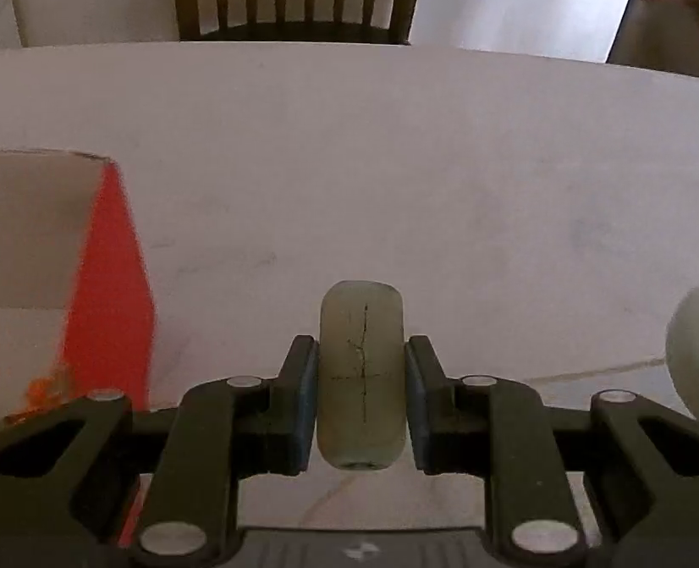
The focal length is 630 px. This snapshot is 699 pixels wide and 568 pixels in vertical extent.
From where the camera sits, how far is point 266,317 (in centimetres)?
33.0

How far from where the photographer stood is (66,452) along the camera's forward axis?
0.264ft

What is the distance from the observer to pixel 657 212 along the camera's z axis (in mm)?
402

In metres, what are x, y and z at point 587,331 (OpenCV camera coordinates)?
(0.134, 0.029, 0.342)

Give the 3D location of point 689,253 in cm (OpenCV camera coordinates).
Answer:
(22.7, -1.5, 38.2)

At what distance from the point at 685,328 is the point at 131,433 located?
0.457ft

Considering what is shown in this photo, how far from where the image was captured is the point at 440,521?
27.3 cm

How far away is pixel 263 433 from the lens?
9.7 centimetres

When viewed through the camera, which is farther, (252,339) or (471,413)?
(252,339)

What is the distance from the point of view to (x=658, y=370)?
32.8 centimetres

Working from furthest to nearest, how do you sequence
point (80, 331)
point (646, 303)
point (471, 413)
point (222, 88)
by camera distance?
1. point (222, 88)
2. point (646, 303)
3. point (80, 331)
4. point (471, 413)

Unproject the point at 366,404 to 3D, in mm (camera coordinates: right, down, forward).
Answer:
(4, 26, 136)

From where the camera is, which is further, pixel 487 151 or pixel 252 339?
pixel 487 151

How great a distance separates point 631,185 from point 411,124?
0.165 meters

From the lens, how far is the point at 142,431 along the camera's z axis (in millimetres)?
96

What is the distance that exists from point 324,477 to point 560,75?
0.381 meters

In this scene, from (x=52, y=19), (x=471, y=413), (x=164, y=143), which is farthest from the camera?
(x=52, y=19)

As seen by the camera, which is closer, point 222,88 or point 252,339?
point 252,339

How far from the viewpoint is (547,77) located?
484 mm

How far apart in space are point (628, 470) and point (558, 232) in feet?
1.075

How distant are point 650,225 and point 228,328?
0.281 meters

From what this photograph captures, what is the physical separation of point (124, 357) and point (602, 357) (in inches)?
9.68

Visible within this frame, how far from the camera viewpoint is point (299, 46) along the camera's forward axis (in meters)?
0.477
